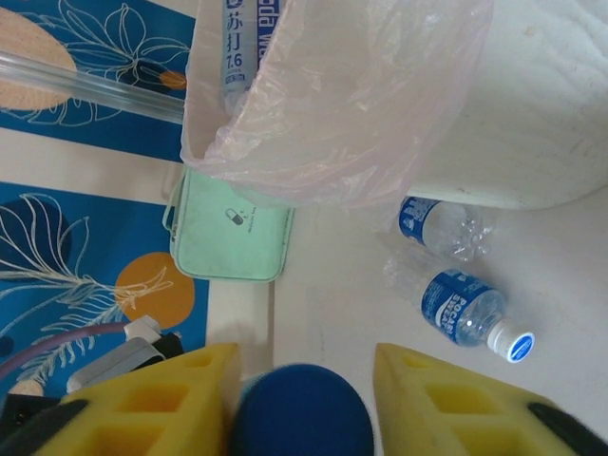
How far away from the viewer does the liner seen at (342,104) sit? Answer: About 149 mm from the camera.
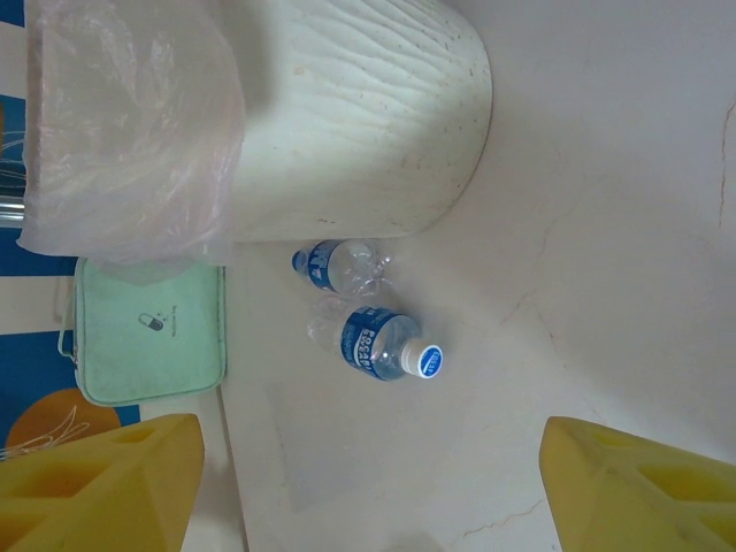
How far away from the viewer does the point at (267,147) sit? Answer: About 254 mm from the camera.
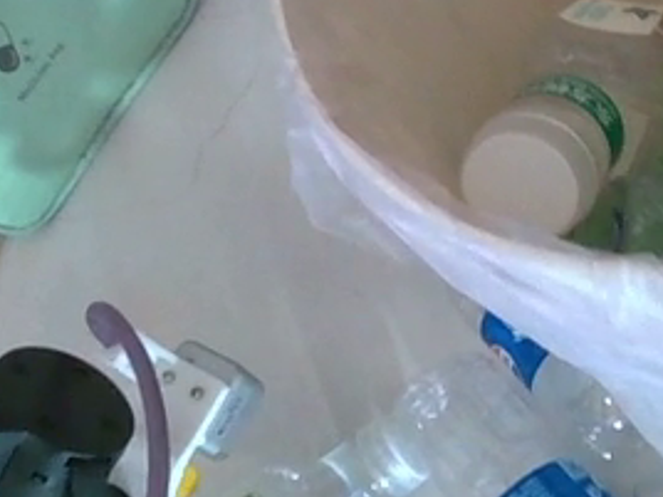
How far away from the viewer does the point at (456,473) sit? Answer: About 463 mm from the camera.
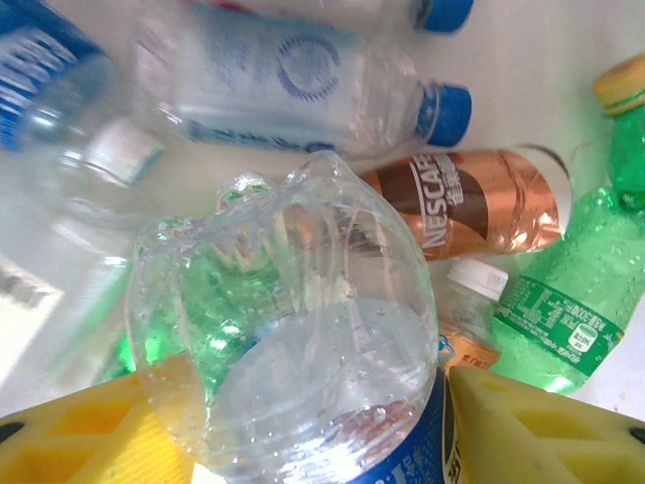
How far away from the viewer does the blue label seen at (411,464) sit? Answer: About 70 mm from the camera.
